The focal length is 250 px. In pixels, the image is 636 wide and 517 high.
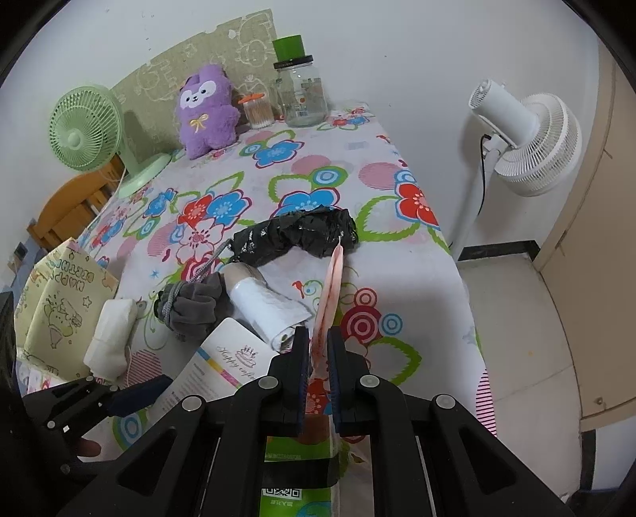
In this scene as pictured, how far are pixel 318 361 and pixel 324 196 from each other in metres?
0.18

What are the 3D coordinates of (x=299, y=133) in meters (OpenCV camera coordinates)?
(-0.030, -0.250, 0.390)

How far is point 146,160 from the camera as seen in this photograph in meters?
0.50

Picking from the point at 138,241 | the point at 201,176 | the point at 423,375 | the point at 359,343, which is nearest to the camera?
the point at 423,375

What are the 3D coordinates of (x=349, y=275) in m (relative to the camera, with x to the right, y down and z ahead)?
(0.026, 0.002, 0.194)

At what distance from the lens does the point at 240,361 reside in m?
0.15

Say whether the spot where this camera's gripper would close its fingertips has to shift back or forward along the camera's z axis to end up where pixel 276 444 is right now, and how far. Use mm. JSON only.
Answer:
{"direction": "back", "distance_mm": 19}

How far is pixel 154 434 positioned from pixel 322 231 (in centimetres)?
17.2

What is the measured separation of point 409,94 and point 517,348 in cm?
97.8

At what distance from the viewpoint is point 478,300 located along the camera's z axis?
34.21 inches

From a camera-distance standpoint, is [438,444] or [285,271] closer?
[438,444]

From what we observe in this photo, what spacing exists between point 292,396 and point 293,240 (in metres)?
0.15

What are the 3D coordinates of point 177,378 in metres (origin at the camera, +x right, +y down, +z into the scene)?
(-0.100, 0.077, 0.145)

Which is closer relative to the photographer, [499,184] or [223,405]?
[223,405]

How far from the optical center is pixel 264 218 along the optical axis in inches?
10.10

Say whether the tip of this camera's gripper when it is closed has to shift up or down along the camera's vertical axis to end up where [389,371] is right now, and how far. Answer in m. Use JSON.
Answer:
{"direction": "down", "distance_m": 0.027}

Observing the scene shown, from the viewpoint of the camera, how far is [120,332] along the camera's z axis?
7.03 inches

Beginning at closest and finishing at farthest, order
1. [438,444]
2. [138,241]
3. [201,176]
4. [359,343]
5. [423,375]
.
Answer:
[438,444] < [423,375] < [359,343] < [138,241] < [201,176]

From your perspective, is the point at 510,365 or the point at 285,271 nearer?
the point at 285,271

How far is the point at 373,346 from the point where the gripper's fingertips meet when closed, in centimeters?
4.8

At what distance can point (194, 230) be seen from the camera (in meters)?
0.27

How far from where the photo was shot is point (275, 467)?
10.2cm

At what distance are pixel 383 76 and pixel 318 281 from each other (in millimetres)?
534

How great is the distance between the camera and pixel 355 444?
4.73 inches

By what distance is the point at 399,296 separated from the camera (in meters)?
0.17

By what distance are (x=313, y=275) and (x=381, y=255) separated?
5.9cm

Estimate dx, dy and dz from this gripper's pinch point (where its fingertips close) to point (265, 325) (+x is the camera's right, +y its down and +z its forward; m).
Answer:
(-0.035, -0.001, 0.030)
